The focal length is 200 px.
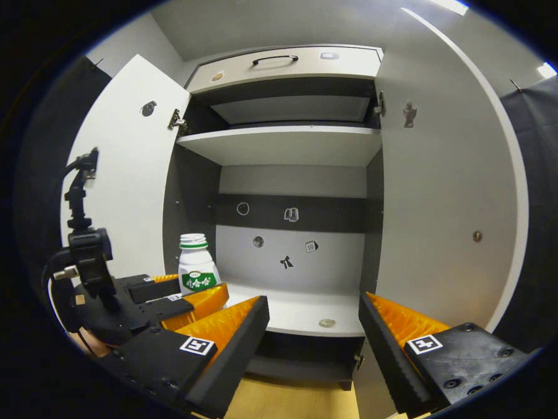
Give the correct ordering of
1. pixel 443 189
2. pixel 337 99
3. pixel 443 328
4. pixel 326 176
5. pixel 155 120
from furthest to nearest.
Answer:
1. pixel 326 176
2. pixel 337 99
3. pixel 155 120
4. pixel 443 189
5. pixel 443 328

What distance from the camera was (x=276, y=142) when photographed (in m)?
0.446

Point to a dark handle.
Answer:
[274,57]

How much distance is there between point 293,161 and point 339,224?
0.822 ft

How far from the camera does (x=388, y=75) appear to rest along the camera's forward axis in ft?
0.740

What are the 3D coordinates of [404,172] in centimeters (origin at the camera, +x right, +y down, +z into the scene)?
(16.1, -5.5, 21.8)

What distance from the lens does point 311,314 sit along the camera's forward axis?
0.402 metres

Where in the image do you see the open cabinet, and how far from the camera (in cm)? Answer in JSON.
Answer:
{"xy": [290, 229], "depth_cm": 59.4}

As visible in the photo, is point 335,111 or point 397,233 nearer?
point 397,233

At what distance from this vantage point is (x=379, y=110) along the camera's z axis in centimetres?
30.3

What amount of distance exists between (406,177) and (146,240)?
497 mm

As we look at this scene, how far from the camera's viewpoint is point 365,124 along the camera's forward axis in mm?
523

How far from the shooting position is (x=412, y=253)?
7.23 inches

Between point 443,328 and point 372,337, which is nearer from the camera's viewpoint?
point 443,328

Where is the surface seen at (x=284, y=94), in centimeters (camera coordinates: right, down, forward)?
(0.1, -34.5, 45.1)

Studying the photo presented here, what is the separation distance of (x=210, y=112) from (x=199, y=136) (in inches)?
7.55

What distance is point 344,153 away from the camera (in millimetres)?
465

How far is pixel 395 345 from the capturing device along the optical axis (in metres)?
0.063

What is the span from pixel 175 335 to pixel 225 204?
0.600 m
